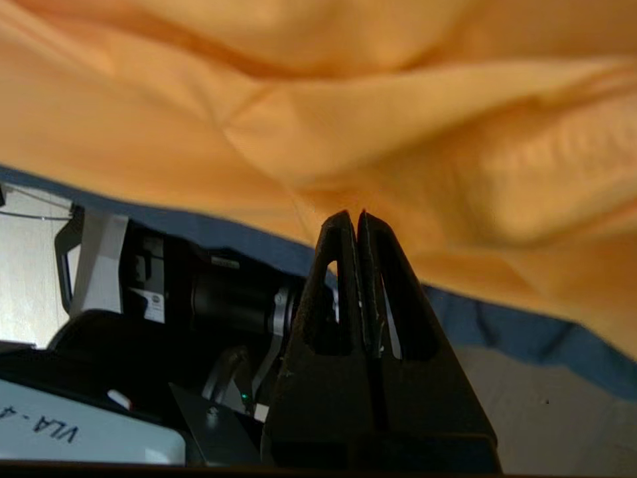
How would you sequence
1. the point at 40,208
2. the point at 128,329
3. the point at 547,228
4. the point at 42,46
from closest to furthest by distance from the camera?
the point at 547,228, the point at 42,46, the point at 128,329, the point at 40,208

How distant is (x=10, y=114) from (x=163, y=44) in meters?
0.088

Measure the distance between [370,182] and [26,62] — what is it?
129 mm

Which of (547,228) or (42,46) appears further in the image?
(42,46)

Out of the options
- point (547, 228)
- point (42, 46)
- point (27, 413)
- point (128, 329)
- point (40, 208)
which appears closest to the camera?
point (547, 228)

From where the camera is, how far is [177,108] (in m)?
0.138

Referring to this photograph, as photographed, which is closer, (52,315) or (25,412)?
(25,412)

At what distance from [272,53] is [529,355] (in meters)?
0.174

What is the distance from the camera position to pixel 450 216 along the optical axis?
122 millimetres

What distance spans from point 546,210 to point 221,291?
57.9 centimetres

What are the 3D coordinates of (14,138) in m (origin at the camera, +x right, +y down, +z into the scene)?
(-0.127, -0.042, 0.177)

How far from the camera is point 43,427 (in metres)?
0.292

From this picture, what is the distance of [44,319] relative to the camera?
1.125 m

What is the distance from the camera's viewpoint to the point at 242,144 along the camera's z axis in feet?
0.425

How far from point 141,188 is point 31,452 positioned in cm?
22.4

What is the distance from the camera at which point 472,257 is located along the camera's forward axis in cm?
13.1

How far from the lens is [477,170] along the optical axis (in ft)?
0.362

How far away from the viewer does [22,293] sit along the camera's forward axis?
3.633 feet

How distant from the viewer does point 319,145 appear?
120 millimetres

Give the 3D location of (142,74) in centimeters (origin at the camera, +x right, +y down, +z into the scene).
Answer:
(-5.4, -5.1, 13.2)

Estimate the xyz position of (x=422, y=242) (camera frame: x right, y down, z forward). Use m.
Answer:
(0.032, 0.001, 0.130)

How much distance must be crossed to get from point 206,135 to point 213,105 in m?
0.016
